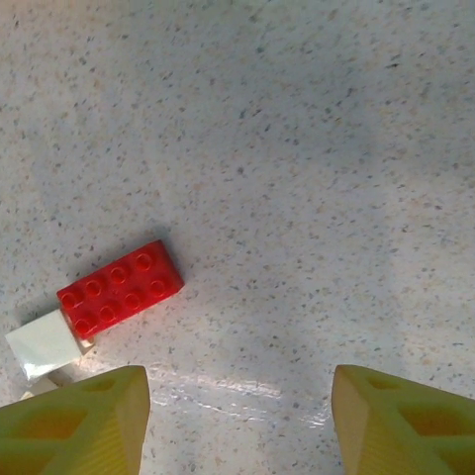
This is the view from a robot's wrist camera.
Input: In the camera view, does sliding the red lego @ column 143, row 277 toward the white lego @ column 45, row 345 mean moving it right or left?
Output: left
Input: Going left to right through the image, is the red lego @ column 143, row 277 the first of the white lego @ column 45, row 345 and the red lego @ column 143, row 277 you would count?
Output: no
